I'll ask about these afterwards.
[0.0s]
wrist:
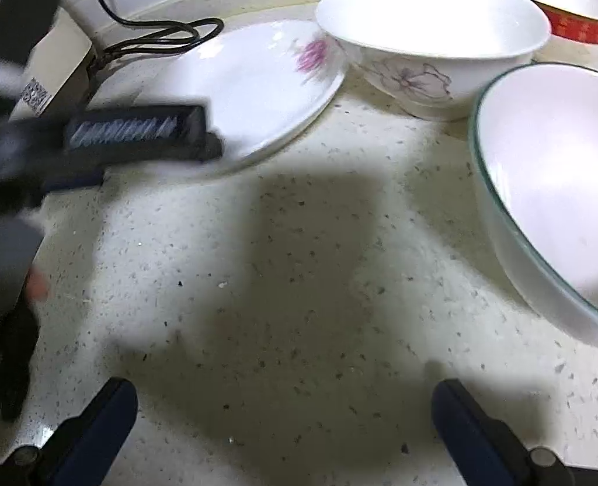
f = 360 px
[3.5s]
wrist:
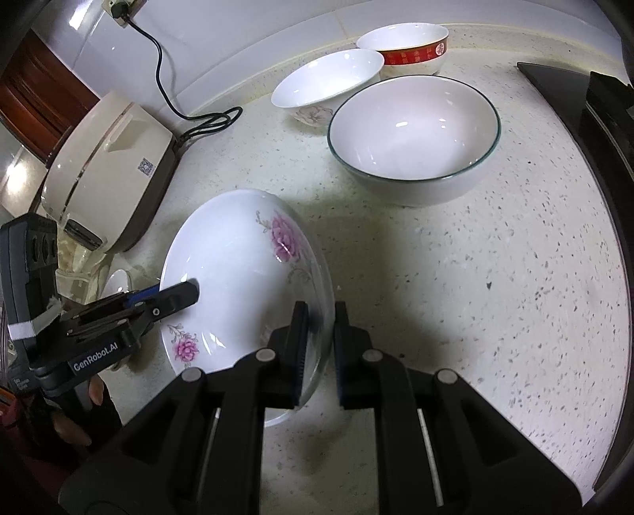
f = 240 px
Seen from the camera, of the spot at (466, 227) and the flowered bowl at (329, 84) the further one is the flowered bowl at (329, 84).
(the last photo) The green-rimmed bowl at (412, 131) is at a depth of 15.6 cm.
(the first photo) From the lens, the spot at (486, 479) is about 6.3 cm away.
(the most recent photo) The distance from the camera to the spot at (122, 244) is 30.7 cm.
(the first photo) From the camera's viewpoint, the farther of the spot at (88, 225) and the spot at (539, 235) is the spot at (88, 225).
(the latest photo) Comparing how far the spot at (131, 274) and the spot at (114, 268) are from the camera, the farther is the spot at (114, 268).
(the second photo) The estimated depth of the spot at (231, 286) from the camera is 16.8 cm.
